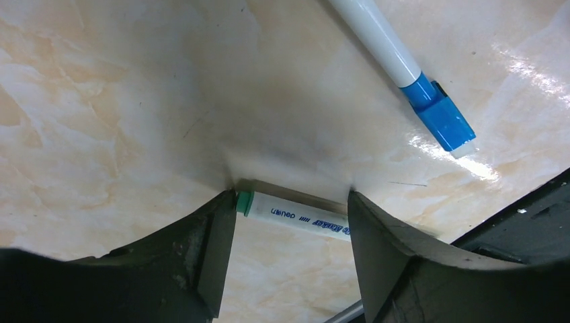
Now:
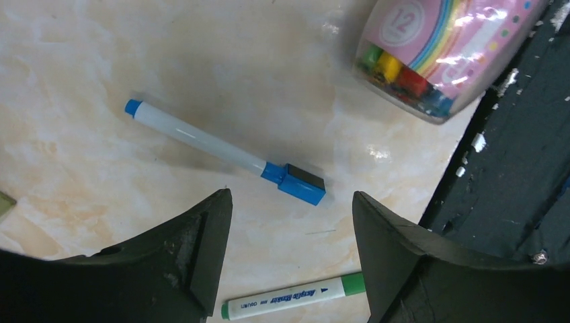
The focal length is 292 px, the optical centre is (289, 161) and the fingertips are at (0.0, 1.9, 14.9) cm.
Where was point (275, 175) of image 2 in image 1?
[424, 94]
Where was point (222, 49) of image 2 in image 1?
out of view
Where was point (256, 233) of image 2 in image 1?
[330, 166]
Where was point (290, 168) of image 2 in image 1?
[441, 90]
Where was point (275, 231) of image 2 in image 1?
[356, 170]
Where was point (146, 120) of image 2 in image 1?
out of view
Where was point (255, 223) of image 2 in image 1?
[336, 153]
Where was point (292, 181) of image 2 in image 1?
[447, 109]
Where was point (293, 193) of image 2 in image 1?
[432, 126]
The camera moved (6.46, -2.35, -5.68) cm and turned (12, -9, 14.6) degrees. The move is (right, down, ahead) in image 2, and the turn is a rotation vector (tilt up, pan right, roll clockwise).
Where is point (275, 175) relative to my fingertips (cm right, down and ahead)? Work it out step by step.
Match in image 1: (424, 94)
Lens distortion: small
Corrected for the turn = (424, 94) rotated by (-12, 9, -14.6) degrees = (462, 114)
Parallax in x = 462 − 275 = 187 px
Pixels from centre = 462 − 289 = 173 px
Depth = (focal length × move right − pixels from centre × move ahead) ÷ parallax = (292 × 6.46 − 173 × (-5.68)) ÷ 187 = (1886.32 − (-982.64)) ÷ 187 = 2868.96 ÷ 187 = 15.3 cm
Right of the camera = (x − centre x) × depth ÷ focal length = (275 − 289) × 15.3 ÷ 292 = -0.7 cm
Down from the camera = (y − centre y) × depth ÷ focal length = (175 − 161) × 15.3 ÷ 292 = 0.7 cm
From the fingertips = (right, down, depth) − fingertips = (-0.7, 0.7, 15.3) − (0.0, 1.9, 14.9) = (-0.7, -1.2, 0.4) cm
Between the fingers? maybe
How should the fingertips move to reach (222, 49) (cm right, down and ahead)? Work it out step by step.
Match in image 1: out of view, so can't triangulate
Depth ≈ 13.1 cm
Right of the camera = (x − centre x) × depth ÷ focal length = (222 − 289) × 13.1 ÷ 292 = -3.0 cm
Down from the camera = (y − centre y) × depth ÷ focal length = (49 − 161) × 13.1 ÷ 292 = -5.0 cm
From the fingertips = (right, down, depth) − fingertips = (-3.0, -5.0, 13.1) − (0.0, 1.9, 14.9) = (-3.0, -6.9, -1.8) cm
Between the fingers? no
